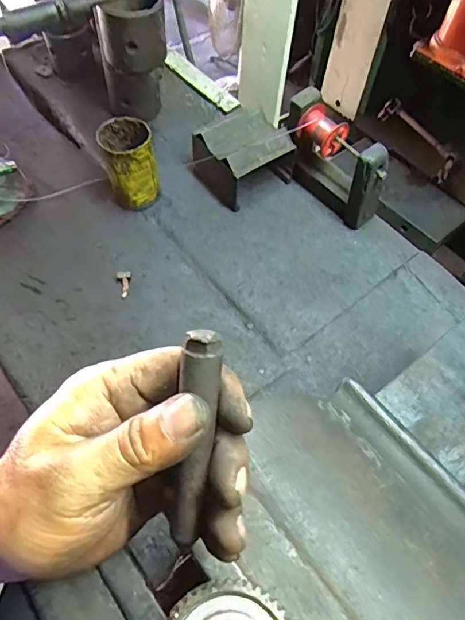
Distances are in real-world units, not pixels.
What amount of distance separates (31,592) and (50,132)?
0.806 meters

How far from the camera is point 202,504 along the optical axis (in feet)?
0.657

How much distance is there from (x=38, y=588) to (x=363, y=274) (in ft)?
1.870

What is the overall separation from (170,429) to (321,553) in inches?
5.33

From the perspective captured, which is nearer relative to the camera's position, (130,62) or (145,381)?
(145,381)

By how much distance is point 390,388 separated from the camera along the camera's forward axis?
425mm

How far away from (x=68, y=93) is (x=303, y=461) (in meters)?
0.904

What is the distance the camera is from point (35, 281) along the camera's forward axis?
0.653m

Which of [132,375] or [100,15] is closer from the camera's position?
[132,375]

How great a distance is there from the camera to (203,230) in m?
0.721

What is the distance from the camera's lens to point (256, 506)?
256mm

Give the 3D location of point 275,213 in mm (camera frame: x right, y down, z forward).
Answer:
(69, -155, 738)

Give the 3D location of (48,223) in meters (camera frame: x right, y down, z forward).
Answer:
(-0.285, -0.135, 0.711)

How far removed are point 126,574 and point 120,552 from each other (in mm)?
11

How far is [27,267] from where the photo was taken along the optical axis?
26.27 inches

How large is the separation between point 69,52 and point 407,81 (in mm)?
1807

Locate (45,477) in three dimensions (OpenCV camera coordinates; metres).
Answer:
(-0.072, 0.064, 0.176)

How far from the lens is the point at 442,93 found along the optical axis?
7.046 ft

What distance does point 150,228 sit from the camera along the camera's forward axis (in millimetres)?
702

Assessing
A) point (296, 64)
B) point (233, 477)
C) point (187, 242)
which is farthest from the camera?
point (296, 64)

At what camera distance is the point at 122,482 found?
17.9 centimetres

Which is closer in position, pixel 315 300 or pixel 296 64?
pixel 315 300

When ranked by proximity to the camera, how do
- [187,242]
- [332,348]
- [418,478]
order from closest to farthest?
[418,478], [332,348], [187,242]
